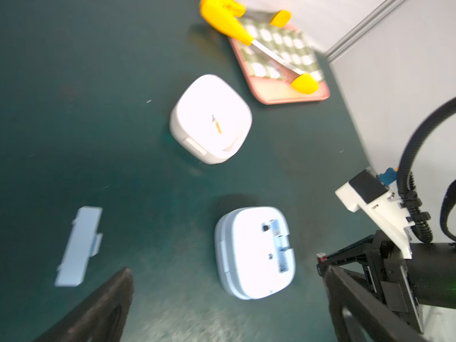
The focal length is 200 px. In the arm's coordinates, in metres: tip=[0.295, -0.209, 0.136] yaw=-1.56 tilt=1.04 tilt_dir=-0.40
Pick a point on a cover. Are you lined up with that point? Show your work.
Cover: at (79, 246)
Spot straight below the gripper: (158, 276)
Error right in the image ~ -0.068 m
Error up in the image ~ 0.022 m
Image right, in the arm's axes = (cos(yaw), sin(yaw)) = (cos(-1.56), sin(-1.56)) = (0.011, -1.000)
Image up, in the arm's axes = (-sin(yaw), cos(yaw)) = (1.000, 0.011)
Move = error right * image right + error up * image up = -0.068 * (0.011, -1.000) + 0.022 * (1.000, 0.011) = (0.021, 0.068) m
New position = tip + move = (0.295, -0.209) + (0.021, 0.068) = (0.316, -0.141) m
Length of the move = sqrt(0.021**2 + 0.068**2) = 0.071 m
Lined up (within 0.02 m)? 0.071 >= 0.02, so no
